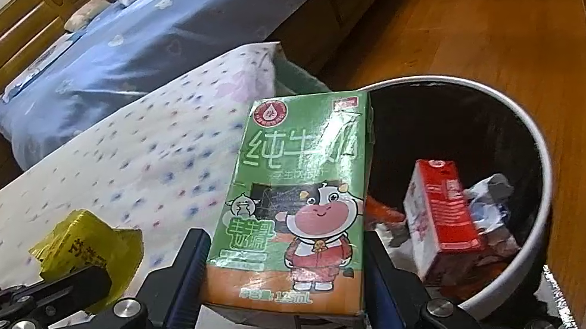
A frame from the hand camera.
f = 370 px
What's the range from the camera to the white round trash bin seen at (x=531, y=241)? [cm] The white round trash bin seen at (x=531, y=241) lies at roughly 13.3cm from the camera.
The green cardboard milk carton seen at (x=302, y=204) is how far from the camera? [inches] Along the camera's viewing axis, the green cardboard milk carton seen at (x=302, y=204) is 4.2in out.
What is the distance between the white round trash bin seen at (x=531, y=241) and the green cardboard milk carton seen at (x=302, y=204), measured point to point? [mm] From the white round trash bin seen at (x=531, y=241) to the green cardboard milk carton seen at (x=302, y=204) it is 113mm.
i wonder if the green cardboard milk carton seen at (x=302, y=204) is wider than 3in No
